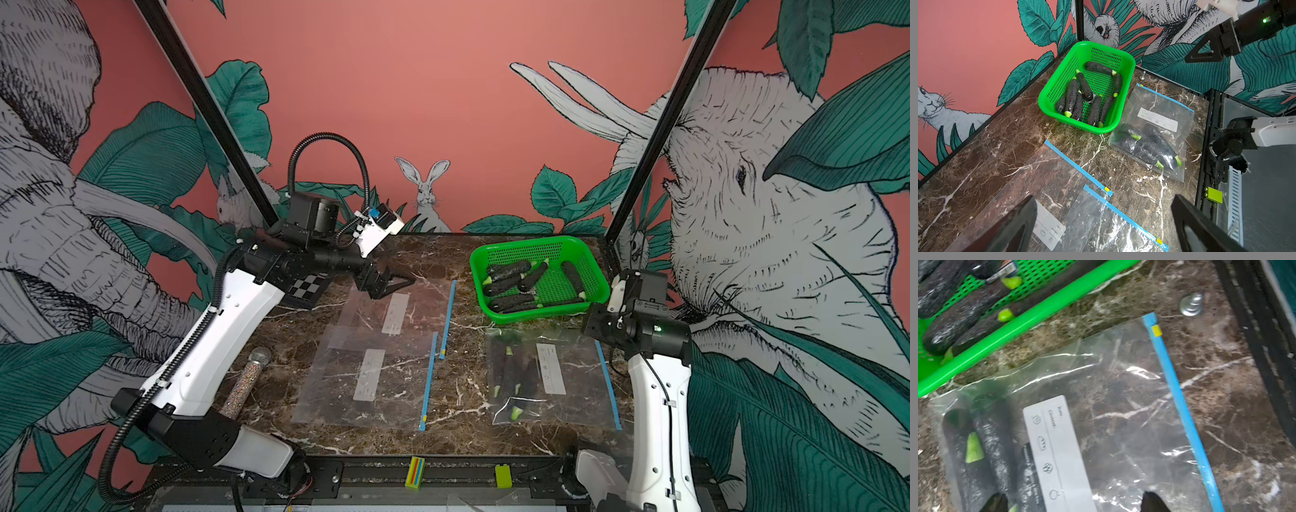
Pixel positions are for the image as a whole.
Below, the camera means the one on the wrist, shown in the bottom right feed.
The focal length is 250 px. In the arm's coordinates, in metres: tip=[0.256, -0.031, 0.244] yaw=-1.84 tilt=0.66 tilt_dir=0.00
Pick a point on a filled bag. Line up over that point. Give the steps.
Filled bag: pixel (1135, 401)
Spot straight below the gripper: (1109, 435)
Offset right in the image ≈ 0.033 m
Offset up in the image ≈ 0.040 m
Image right, in the arm's axes = (cos(yaw), sin(yaw)) = (cos(-1.84), sin(-1.84)) = (-0.266, -0.964)
Image up, in the arm's axes = (-sin(yaw), cos(yaw)) = (0.964, -0.266)
Move = offset right × image right + offset up × image up = 0.033 × (-0.266, -0.964) + 0.040 × (0.964, -0.266) = (0.030, -0.042) m
New position = tip + move = (0.256, -0.031) + (0.030, -0.042) = (0.286, -0.073) m
Length of the move = √(0.030² + (-0.042)²) = 0.052 m
Lined up before the move (within 0.02 m)? 0.052 ≥ 0.02, so no
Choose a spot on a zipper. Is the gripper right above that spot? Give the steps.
Zipper: pixel (1191, 435)
Spot straight below the gripper: (1109, 435)
Offset right in the image ≈ 0.097 m
Offset up in the image ≈ 0.002 m
Image right, in the arm's axes = (cos(yaw), sin(yaw)) = (cos(-1.84), sin(-1.84)) = (-0.266, -0.964)
Image up, in the arm's axes = (-sin(yaw), cos(yaw)) = (0.964, -0.266)
Move = offset right × image right + offset up × image up = 0.097 × (-0.266, -0.964) + 0.002 × (0.964, -0.266) = (-0.024, -0.094) m
New position = tip + move = (0.256, -0.031) + (-0.024, -0.094) = (0.232, -0.125) m
Length of the move = √((-0.024)² + (-0.094)²) = 0.097 m
Lined up (within 0.02 m)? 0.097 ≥ 0.02, so no
